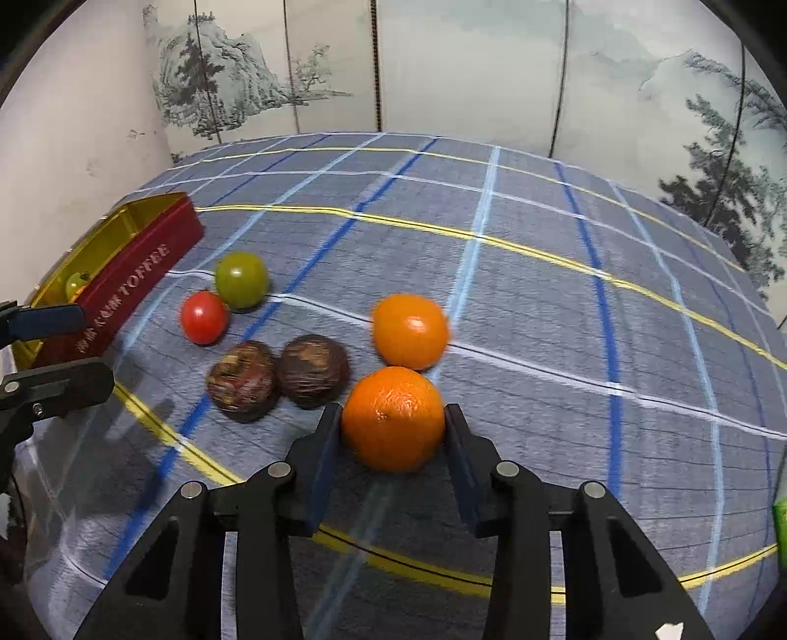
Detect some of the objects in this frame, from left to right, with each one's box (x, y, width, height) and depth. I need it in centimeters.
- red cherry tomato: [180, 290, 50, 56]; 14.8 cm
- dark brown round fruit: [206, 341, 72, 82]; 12.1 cm
- green round fruit: [215, 252, 54, 58]; 16.1 cm
- dark brown round fruit: [276, 334, 74, 75]; 12.5 cm

